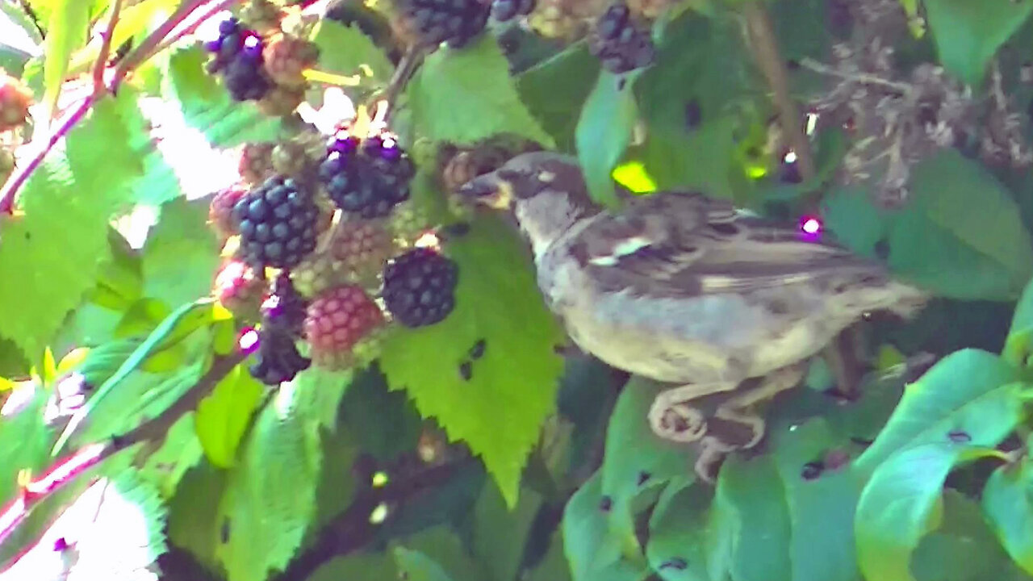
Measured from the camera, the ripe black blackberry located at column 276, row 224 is 19.4in away.
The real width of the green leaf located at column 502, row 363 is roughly 1.8in.
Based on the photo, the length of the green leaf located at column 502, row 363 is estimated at 3.0in.
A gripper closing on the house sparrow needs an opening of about 2.4in.
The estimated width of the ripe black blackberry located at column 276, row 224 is 0.8in.
